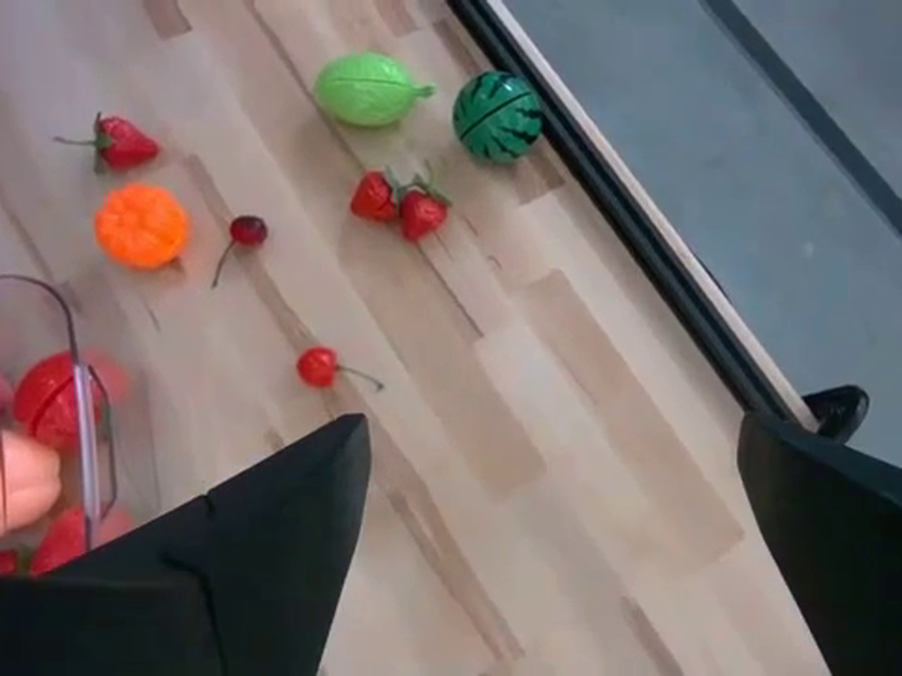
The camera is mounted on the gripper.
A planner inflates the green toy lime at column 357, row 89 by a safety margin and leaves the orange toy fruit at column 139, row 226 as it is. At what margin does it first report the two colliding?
Around 4.6 inches.
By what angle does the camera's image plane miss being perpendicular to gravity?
Around 16 degrees.
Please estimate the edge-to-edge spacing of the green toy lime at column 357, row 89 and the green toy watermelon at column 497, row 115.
Around 0.9 inches.
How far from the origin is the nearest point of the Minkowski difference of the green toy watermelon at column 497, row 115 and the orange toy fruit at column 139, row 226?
Around 7.2 inches.
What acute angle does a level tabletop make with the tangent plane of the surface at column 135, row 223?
Around 7 degrees.
